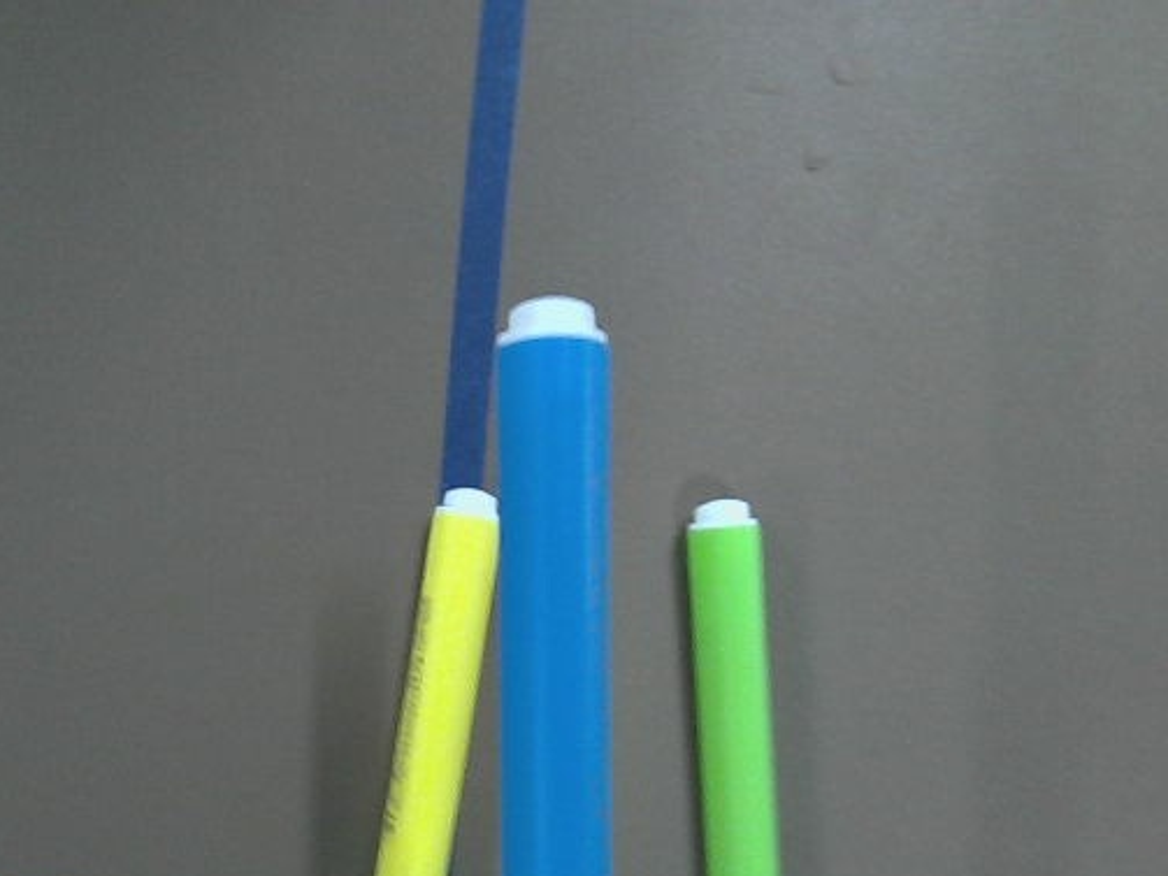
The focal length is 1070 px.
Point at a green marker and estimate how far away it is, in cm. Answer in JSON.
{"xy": [737, 770], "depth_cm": 25.4}
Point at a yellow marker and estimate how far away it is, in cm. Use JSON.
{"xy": [423, 779], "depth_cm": 24.0}
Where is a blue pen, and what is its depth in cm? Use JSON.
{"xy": [556, 675], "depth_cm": 13.4}
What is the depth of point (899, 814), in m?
0.264
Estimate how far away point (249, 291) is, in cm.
27.2
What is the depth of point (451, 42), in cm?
27.3
